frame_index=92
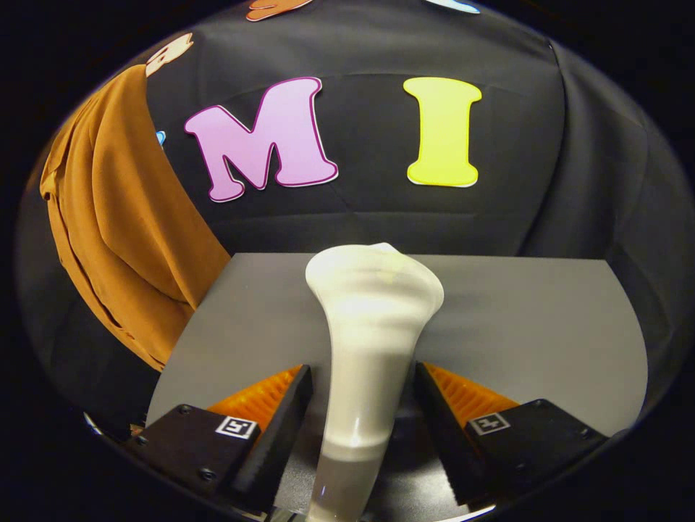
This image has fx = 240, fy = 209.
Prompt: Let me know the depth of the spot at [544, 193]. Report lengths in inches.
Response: 18.2 inches

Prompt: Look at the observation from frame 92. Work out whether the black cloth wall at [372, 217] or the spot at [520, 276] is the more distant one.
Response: the black cloth wall at [372, 217]

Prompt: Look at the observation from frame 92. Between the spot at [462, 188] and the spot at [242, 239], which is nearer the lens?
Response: the spot at [462, 188]

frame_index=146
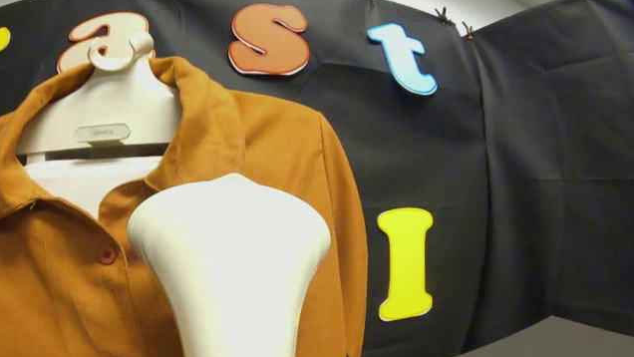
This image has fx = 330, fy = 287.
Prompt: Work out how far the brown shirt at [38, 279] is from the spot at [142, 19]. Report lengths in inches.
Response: 29.5 inches

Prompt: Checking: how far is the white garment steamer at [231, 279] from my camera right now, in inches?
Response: 4.3 inches

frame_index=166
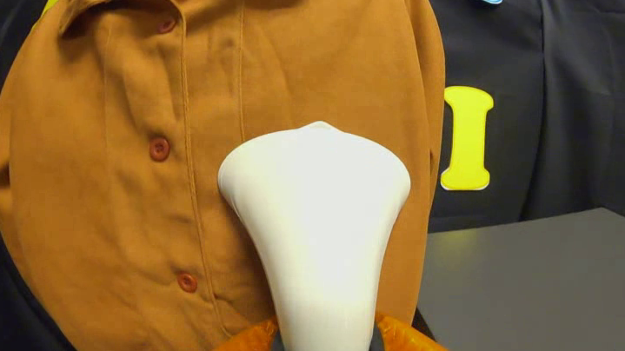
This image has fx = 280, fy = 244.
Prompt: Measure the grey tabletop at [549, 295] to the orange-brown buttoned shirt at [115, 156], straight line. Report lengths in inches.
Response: 15.3 inches

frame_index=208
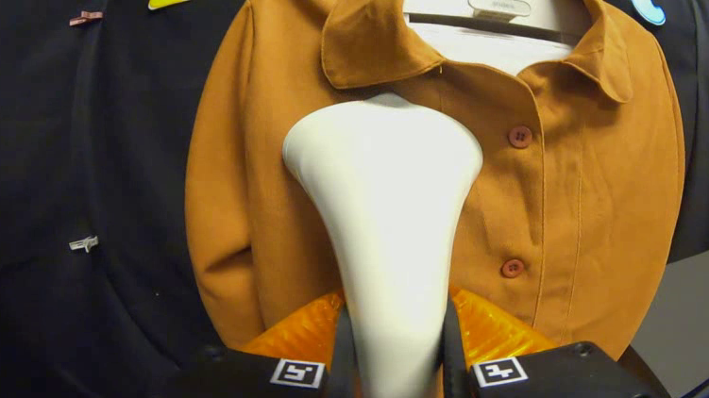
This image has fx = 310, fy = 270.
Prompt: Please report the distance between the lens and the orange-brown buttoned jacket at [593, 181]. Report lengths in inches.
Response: 6.6 inches

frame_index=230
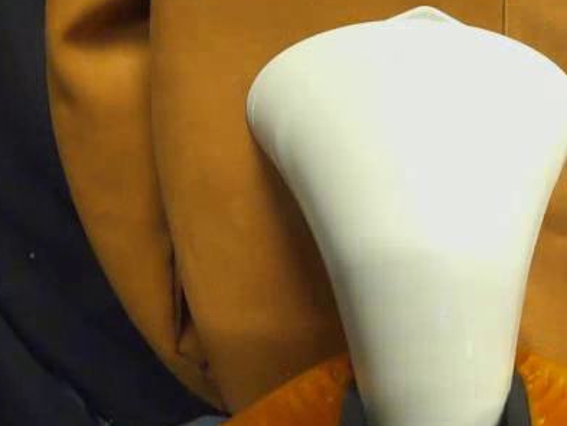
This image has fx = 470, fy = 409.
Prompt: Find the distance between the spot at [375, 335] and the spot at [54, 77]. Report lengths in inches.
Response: 6.4 inches

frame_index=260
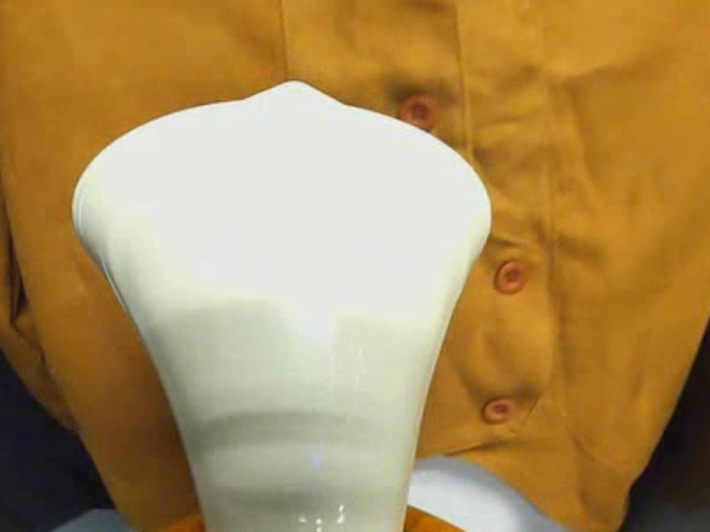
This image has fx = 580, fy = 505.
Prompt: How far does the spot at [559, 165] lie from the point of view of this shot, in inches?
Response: 8.9 inches

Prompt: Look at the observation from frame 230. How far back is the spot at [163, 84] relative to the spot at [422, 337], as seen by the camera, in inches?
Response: 2.2 inches

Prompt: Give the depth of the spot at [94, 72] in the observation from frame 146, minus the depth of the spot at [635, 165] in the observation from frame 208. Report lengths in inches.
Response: 3.0 inches

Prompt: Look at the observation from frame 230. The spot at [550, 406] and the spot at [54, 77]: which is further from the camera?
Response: the spot at [54, 77]

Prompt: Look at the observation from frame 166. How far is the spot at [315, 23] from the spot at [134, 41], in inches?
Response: 5.0 inches

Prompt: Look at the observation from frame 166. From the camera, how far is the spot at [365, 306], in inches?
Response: 4.2 inches

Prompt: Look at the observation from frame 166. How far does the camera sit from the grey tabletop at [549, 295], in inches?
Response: 7.0 inches

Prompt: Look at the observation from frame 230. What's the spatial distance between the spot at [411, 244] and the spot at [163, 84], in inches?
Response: 4.4 inches

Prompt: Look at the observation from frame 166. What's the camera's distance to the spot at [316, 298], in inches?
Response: 4.1 inches

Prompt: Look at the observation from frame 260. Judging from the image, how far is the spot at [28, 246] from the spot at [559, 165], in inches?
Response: 9.1 inches

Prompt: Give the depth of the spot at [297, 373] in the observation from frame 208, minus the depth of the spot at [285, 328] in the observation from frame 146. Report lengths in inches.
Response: -1.3 inches

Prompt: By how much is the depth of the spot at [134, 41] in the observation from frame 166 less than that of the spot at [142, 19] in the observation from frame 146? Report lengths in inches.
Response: 18.9 inches

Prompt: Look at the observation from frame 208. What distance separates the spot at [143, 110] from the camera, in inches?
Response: 22.0 inches

